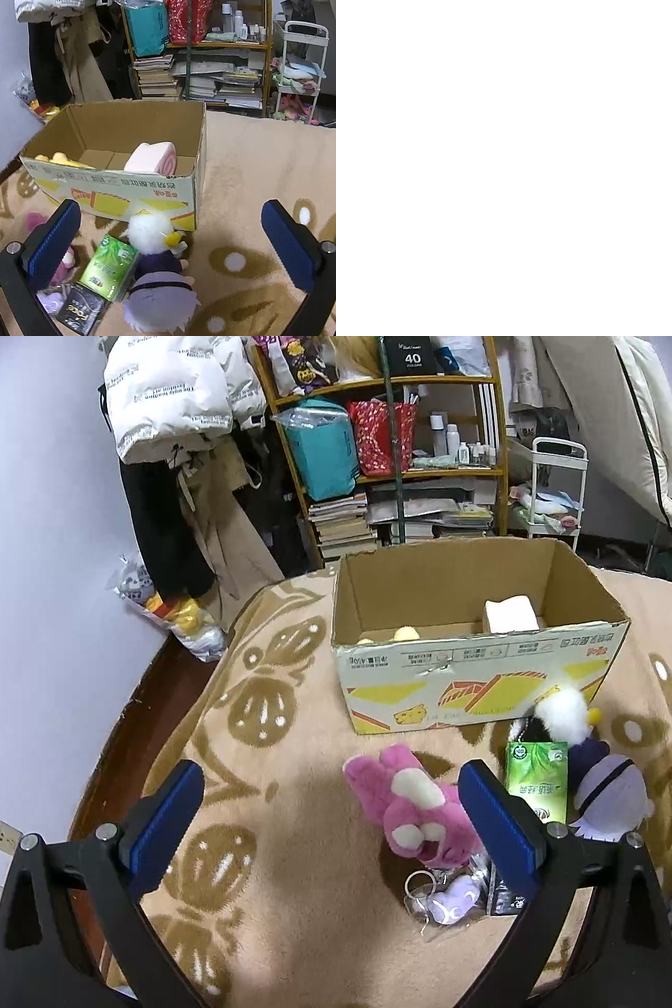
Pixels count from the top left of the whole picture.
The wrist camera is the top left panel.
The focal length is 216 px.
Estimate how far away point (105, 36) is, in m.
1.027
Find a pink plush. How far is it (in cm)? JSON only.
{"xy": [62, 273], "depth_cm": 22.1}
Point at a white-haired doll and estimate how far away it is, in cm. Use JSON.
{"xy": [155, 264], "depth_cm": 21.1}
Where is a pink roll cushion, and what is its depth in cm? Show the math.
Location: (153, 158)
Edge pixels: (131, 155), (177, 159)
Span in pixels = √((177 - 131)² + (159 - 155)²) = 46 px
Actual span ≈ 6.9 cm
Depth = focal length × actual span / span in pixels = 216 × 6.9 / 46 = 32.4 cm
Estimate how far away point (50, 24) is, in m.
0.780
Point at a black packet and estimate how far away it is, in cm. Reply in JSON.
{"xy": [81, 312], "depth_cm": 17.3}
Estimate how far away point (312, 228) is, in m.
0.237
